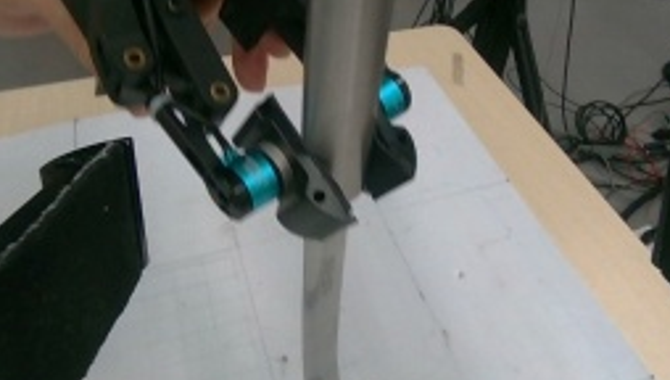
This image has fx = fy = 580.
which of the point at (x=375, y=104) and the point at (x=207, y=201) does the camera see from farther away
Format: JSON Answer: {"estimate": "point at (x=207, y=201)"}
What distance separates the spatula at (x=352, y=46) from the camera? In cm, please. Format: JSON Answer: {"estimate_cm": 13}
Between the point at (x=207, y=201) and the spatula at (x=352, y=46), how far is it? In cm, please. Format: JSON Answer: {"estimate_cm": 40}
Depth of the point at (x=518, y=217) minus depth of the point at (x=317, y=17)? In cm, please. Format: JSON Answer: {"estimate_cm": 39}
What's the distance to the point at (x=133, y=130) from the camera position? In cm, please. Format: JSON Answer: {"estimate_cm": 57}
